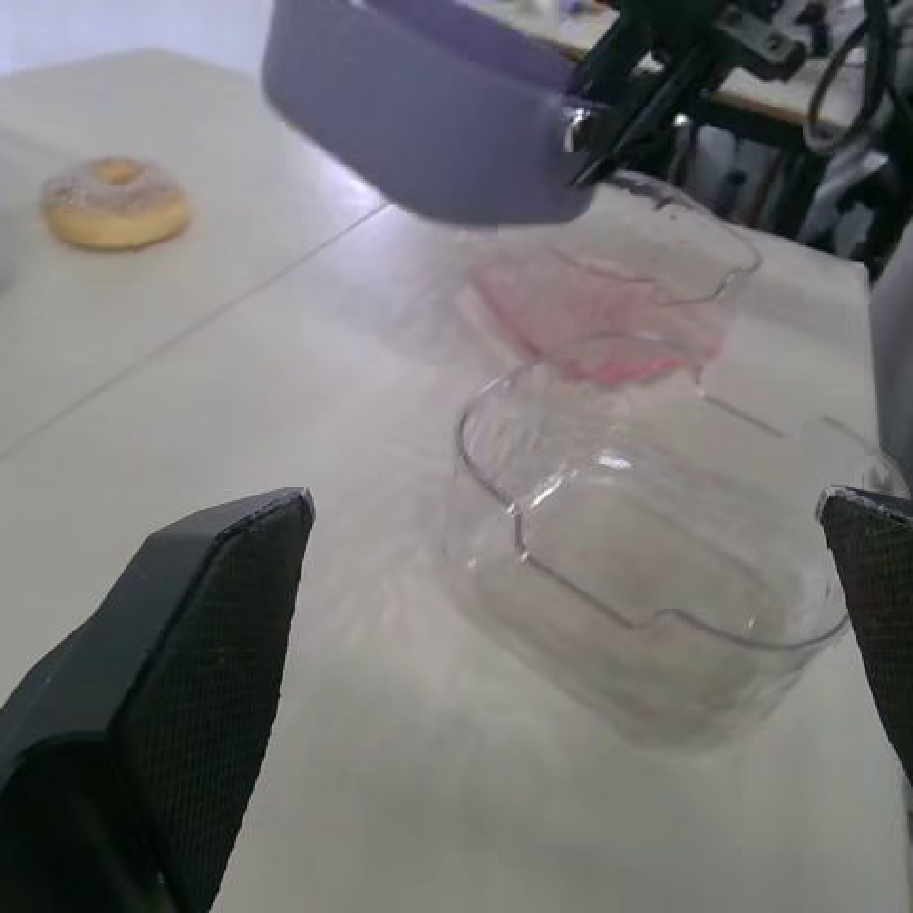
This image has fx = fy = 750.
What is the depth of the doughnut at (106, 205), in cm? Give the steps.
Real size ~ 8.5 cm
Endpoints: (47, 221), (181, 187)
Apparent size = sqrt((181 - 47)**2 + (221 - 187)**2) = 138 px
Depth = focal length * real size / apparent size = 750 * 8.5 / 138 = 46.2 cm
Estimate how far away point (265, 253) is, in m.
0.497
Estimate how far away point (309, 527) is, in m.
0.096
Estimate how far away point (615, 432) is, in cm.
40.5
